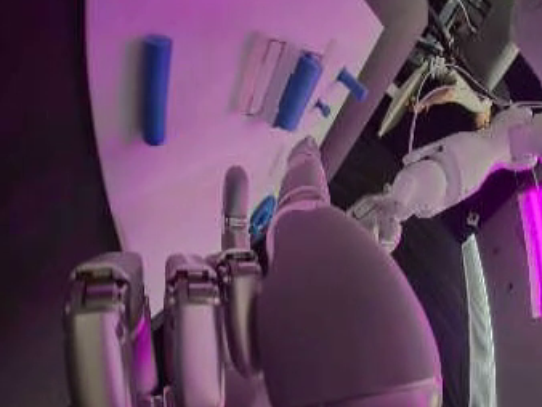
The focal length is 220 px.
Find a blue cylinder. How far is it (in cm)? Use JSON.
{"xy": [157, 50], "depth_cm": 7.8}
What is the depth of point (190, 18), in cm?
9.1
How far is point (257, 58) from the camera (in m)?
0.140
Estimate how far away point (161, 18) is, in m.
0.079
